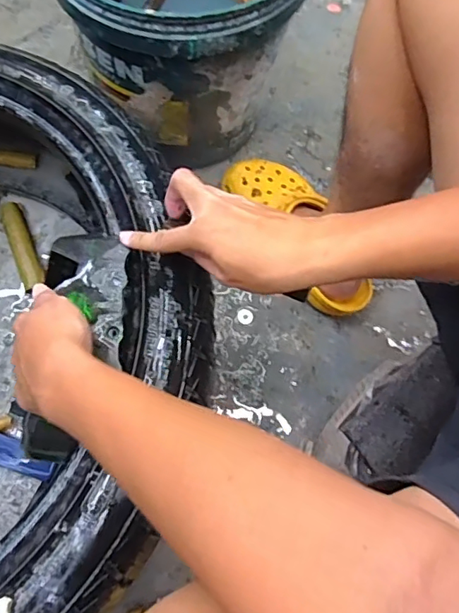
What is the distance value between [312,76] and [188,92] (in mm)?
360

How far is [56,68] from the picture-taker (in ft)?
1.73

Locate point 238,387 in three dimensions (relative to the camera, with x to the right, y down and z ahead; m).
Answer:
(0.008, 0.098, 0.685)

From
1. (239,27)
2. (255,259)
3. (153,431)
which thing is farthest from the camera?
(239,27)

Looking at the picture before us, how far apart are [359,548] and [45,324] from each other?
25.2cm

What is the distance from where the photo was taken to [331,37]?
2.907ft

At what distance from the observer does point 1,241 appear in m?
0.72

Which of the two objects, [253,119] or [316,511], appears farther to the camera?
[253,119]

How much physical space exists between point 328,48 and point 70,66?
457mm

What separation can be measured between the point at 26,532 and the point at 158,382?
0.15 meters

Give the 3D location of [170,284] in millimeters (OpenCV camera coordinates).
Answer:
(-54, -22, 459)

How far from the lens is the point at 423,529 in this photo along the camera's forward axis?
8.23 inches

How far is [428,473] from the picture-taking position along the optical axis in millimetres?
367

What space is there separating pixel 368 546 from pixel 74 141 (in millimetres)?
446

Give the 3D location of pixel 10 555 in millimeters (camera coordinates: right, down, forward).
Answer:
(-164, 181, 394)

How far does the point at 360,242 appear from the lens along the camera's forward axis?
0.35 metres

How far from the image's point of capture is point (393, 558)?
0.20m

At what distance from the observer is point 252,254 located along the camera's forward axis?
0.38 metres

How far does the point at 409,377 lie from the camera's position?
0.47 m

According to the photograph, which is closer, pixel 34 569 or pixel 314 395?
pixel 34 569

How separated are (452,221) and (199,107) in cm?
39.0

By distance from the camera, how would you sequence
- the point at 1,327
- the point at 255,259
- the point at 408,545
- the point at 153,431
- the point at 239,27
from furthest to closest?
the point at 1,327
the point at 239,27
the point at 255,259
the point at 153,431
the point at 408,545
